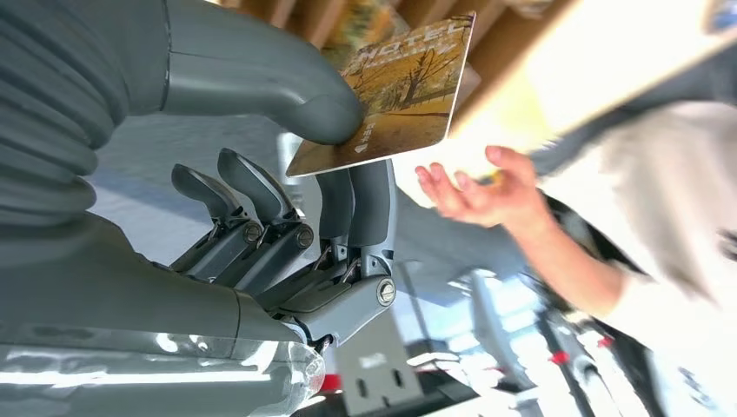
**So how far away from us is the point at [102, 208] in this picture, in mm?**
1447 millimetres

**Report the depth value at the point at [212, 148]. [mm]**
1344 millimetres

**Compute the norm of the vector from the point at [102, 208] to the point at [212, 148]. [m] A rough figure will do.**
0.53 metres

